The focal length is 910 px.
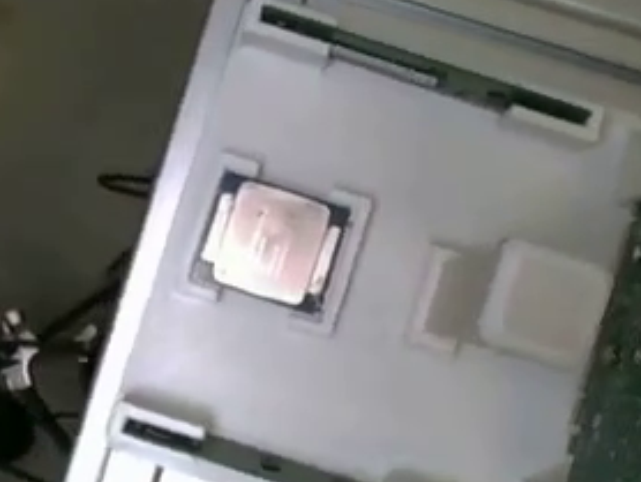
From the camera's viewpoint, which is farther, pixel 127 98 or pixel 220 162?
pixel 127 98

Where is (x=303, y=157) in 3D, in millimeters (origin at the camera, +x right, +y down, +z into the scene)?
(-7, -34, 371)

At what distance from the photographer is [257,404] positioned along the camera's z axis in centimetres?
36.3

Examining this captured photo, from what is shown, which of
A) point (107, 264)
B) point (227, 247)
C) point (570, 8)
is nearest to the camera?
point (227, 247)

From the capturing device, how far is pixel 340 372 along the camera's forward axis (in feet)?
1.20

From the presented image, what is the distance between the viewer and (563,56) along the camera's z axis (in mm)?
389

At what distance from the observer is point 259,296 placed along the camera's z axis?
13.97 inches

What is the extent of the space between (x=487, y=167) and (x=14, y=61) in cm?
101.9

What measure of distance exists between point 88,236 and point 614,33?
3.095 ft

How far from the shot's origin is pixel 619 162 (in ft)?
1.24

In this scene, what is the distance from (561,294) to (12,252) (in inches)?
43.35

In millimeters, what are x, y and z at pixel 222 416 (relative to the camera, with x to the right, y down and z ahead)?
(-39, 71, 363)

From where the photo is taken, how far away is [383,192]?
372 mm

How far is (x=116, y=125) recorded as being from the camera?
1233mm

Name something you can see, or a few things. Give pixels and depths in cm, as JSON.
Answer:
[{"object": "white holder", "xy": [515, 192], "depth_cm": 37.4}]

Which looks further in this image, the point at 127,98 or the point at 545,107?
the point at 127,98

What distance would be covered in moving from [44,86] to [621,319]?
1045mm

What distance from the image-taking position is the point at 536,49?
0.39m
